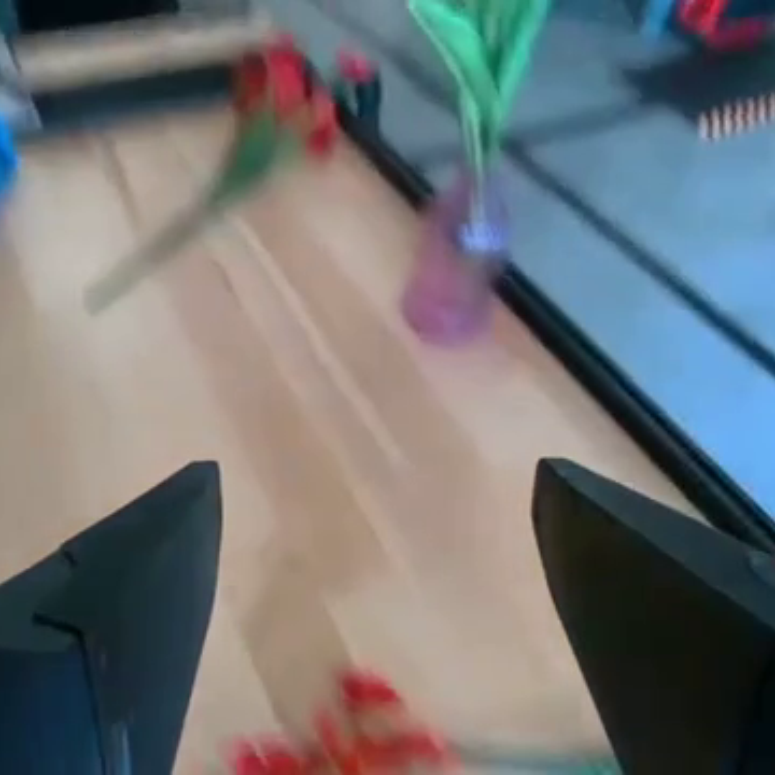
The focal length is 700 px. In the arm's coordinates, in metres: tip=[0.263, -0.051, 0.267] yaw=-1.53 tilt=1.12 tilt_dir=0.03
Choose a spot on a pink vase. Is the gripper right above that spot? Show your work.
Pink vase: pixel (461, 257)
Going straight down, the gripper lands: below the picture
Gap right in the picture ≈ 0.103 m
Gap up in the picture ≈ 0.326 m
Picture right, in the arm's axes = (cos(yaw), sin(yaw)) = (cos(-1.53), sin(-1.53)) = (0.041, -0.999)
Picture up, in the arm's axes = (-sin(yaw), cos(yaw)) = (0.999, 0.041)
Move = gap right × picture right + gap up × picture up = 0.103 × (0.041, -0.999) + 0.326 × (0.999, 0.041) = (0.330, -0.090) m
Target = tip + move = (0.263, -0.051) + (0.330, -0.090) = (0.593, -0.141) m
Distance to move = √(0.330² + (-0.090)²) = 0.342 m
Lined up (within 0.02 m)? 0.342 ≥ 0.02, so no
